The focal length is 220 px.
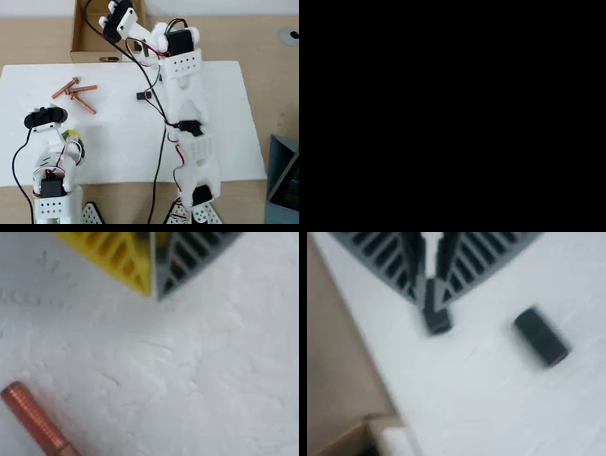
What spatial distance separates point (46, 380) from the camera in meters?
0.140

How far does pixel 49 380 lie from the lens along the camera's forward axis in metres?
0.140

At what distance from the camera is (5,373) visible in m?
0.139

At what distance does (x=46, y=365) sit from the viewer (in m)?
0.141

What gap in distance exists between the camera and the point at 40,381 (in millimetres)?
140

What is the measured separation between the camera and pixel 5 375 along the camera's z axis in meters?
0.139

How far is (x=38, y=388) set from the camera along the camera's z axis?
0.457 feet
